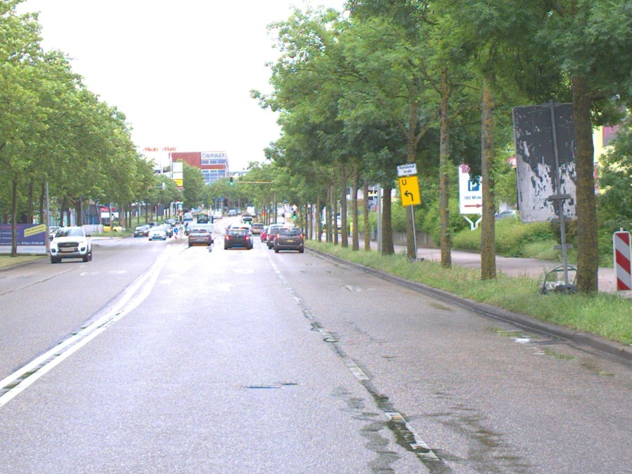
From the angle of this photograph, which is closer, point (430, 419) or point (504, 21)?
point (430, 419)

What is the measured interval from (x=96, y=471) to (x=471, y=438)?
10.0 ft

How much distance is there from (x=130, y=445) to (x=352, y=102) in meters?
52.7

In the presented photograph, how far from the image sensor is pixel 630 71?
979 inches

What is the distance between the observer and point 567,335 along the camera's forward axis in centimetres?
2485

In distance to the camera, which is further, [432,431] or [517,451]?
[432,431]

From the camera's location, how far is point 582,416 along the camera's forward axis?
14071 mm

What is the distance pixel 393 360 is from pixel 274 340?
11.4 feet

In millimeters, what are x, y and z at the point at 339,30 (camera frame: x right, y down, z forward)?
(707, -6340, 53415)

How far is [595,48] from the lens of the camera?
2443cm

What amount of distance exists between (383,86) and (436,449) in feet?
140

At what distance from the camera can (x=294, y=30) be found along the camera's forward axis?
177ft

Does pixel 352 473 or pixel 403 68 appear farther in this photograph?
pixel 403 68

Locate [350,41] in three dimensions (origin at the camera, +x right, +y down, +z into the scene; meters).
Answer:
(1.08, -6.04, 53.82)

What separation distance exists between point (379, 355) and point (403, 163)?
42.2 meters

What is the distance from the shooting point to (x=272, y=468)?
10848 mm

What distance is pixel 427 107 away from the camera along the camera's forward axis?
55318 mm

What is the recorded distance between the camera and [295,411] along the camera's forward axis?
14.3 meters

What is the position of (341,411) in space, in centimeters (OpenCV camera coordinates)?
(21, 142, 1406)

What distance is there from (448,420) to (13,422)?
3.41m

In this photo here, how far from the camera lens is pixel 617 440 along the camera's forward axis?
12514 mm

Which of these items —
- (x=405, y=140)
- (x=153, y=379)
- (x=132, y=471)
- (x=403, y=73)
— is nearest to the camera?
(x=132, y=471)

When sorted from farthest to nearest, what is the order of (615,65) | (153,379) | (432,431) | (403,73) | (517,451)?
(403,73)
(615,65)
(153,379)
(432,431)
(517,451)
